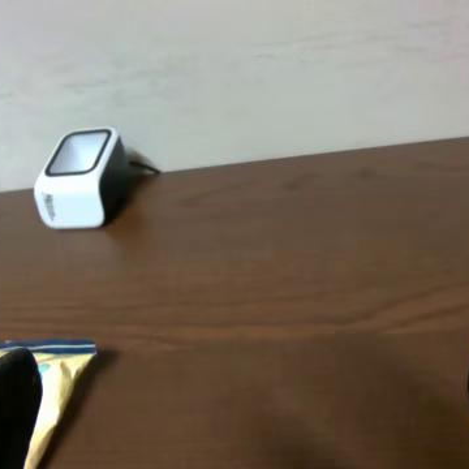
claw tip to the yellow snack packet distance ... 25 cm
